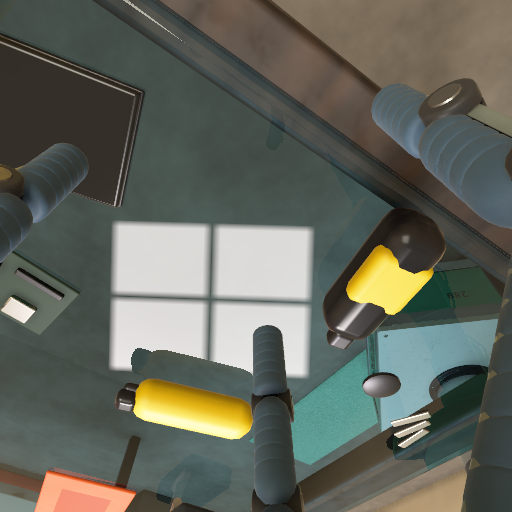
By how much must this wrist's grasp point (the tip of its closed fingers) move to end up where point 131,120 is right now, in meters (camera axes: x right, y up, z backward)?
(-0.085, 0.082, -0.114)

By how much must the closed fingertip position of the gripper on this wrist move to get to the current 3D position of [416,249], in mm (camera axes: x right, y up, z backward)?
(126, -12, -120)

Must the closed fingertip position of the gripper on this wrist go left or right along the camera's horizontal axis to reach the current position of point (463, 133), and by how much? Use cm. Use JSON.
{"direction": "right", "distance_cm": 5.3}

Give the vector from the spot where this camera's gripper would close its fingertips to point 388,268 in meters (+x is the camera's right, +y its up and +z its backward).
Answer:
(0.108, -0.027, -0.131)

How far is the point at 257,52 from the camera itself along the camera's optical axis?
285 mm

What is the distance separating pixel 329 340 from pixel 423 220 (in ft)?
0.444

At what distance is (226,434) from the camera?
1.496ft

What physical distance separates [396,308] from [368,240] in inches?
2.42

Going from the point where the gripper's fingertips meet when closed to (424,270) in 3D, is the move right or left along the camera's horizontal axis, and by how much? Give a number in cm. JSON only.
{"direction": "right", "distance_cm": 13.7}

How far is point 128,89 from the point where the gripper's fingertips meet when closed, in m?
0.165

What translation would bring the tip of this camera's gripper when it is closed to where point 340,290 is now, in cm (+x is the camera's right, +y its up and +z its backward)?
(8.0, -4.7, -17.0)

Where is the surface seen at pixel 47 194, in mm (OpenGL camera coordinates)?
(-66, 19, -121)

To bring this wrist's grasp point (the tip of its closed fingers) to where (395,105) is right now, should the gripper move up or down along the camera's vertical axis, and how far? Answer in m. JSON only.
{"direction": "up", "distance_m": 0.030}

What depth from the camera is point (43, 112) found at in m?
0.279

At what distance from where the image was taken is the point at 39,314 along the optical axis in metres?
0.410

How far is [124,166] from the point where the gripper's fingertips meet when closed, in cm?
17.6

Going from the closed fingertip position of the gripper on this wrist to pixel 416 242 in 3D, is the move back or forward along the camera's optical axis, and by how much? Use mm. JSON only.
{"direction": "forward", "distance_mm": 118}

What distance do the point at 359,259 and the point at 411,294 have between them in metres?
0.050

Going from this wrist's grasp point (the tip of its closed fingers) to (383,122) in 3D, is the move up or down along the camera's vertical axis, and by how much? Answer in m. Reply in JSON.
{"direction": "up", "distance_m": 0.027}

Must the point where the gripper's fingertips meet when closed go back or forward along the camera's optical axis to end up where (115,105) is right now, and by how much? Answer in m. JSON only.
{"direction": "forward", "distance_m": 0.108}
